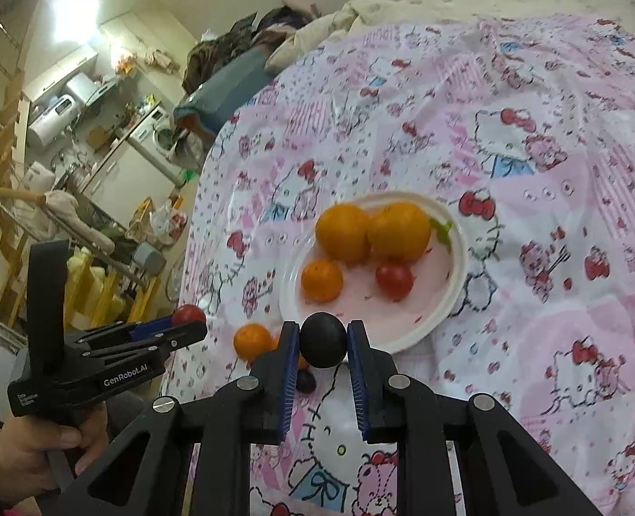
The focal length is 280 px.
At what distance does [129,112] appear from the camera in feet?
7.073

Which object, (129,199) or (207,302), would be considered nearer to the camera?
(207,302)

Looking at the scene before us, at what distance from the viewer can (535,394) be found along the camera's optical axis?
0.441ft

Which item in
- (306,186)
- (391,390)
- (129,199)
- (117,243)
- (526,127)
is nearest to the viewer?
(391,390)

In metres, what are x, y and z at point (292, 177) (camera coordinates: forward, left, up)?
(0.440, 0.040, 0.129)

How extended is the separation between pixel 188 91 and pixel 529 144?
3.561ft

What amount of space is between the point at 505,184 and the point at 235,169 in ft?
1.588

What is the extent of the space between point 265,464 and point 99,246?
1423 mm

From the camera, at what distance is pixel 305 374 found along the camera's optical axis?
0.254 m

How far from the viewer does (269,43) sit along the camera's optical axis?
75.7cm

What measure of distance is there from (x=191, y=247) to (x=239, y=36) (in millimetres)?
774

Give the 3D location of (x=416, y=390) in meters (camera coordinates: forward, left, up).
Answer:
(0.070, -0.028, -0.038)

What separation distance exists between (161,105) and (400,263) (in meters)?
3.176

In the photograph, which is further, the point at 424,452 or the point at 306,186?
the point at 306,186

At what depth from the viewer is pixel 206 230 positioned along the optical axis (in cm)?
52.1

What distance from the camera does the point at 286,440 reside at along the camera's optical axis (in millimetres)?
220

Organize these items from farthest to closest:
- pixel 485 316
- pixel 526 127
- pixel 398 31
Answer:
1. pixel 398 31
2. pixel 526 127
3. pixel 485 316

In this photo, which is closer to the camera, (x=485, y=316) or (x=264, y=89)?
(x=485, y=316)

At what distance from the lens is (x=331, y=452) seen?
0.639ft

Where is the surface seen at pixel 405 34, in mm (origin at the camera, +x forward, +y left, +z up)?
(514, -219, 563)

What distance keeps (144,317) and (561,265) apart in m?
1.629

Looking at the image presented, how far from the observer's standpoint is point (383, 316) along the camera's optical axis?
25.4 centimetres

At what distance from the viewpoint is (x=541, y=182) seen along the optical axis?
0.210m
